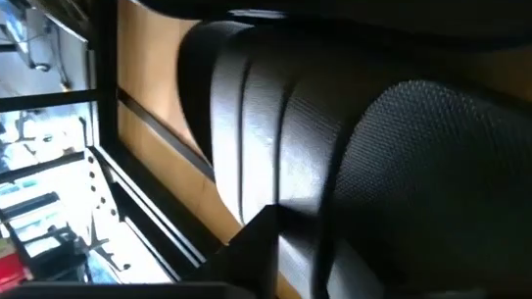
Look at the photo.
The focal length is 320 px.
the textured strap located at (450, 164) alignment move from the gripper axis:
Right 37 mm and up 27 mm.
